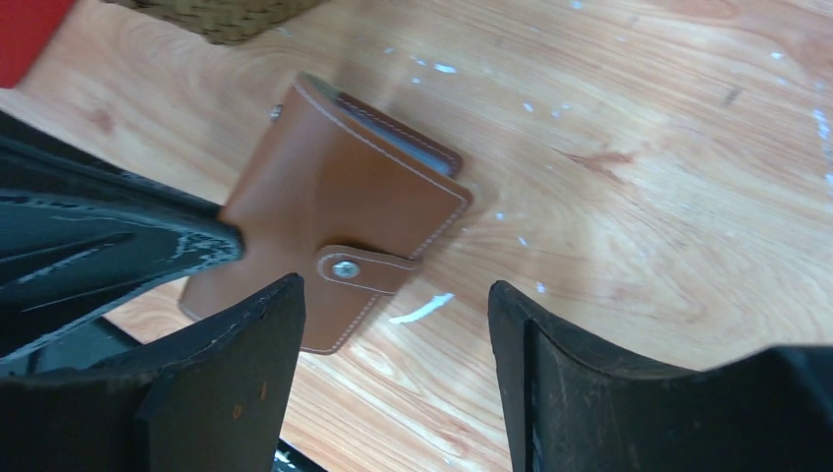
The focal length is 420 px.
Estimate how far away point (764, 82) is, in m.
0.145
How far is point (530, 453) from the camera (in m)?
0.094
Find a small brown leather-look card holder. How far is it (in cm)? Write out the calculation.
Position in the image: (348, 197)
Edge pixels: (236, 185), (405, 281)
Span in the image = √((405 - 236)² + (281 - 185)²) = 194 px
Actual span ≈ 7.4 cm
Distance from the camera = focal length · actual span / span in the image = 420 · 7.4 / 194 = 16.0 cm
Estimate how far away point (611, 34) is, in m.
0.156
